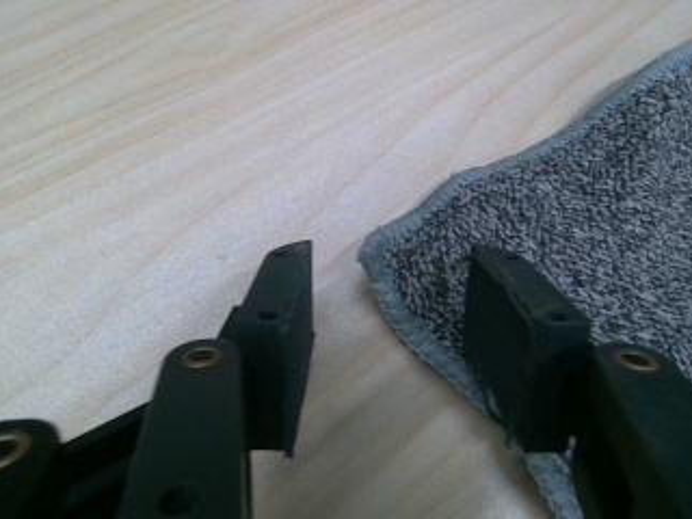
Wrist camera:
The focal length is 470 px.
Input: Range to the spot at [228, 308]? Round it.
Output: 0.11 m from the camera.
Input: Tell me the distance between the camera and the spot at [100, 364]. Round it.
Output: Looks like 0.11 m.
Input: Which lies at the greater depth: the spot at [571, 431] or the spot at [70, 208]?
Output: Farther: the spot at [70, 208]
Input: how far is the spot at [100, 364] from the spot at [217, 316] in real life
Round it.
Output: 0.03 m or so.
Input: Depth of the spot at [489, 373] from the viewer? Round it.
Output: 0.08 m or so.
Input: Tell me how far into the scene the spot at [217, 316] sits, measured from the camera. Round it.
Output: 0.11 m from the camera.
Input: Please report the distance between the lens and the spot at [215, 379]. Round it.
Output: Its depth is about 0.06 m.
